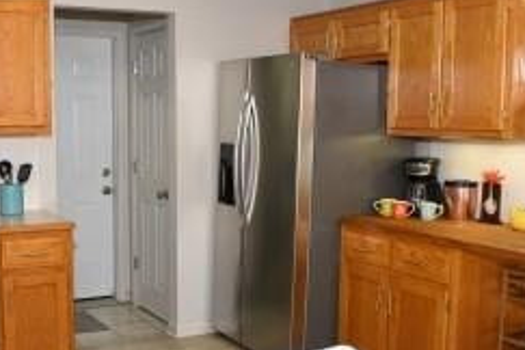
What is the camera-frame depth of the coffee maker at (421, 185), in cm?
435.2
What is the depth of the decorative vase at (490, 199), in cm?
402.3
